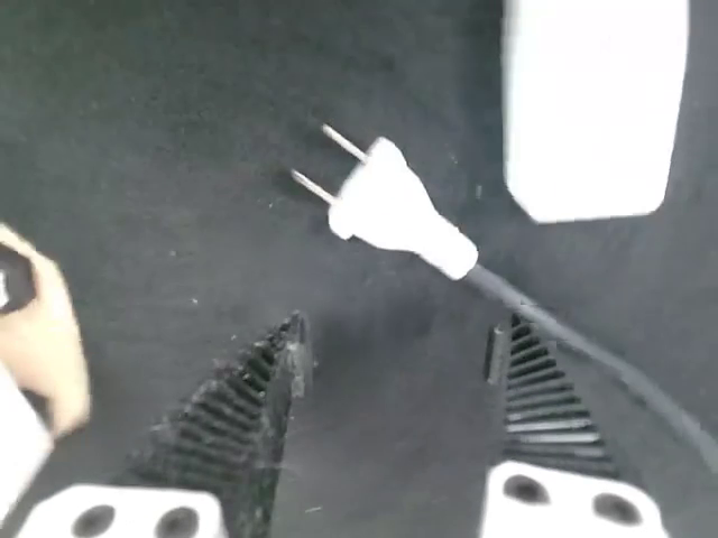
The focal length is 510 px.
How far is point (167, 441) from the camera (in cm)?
8.7
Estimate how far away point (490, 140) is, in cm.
12.6
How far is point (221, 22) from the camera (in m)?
0.112
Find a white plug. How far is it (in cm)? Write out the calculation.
Position in the image: (383, 206)
Edge pixels: (344, 239), (420, 180)
Span in pixels = sqrt((420 - 344)^2 + (239 - 180)^2) = 96 px
True span ≈ 2.5 cm
Depth = focal length * true span / span in pixels = 510 * 2.5 / 96 = 13.3 cm
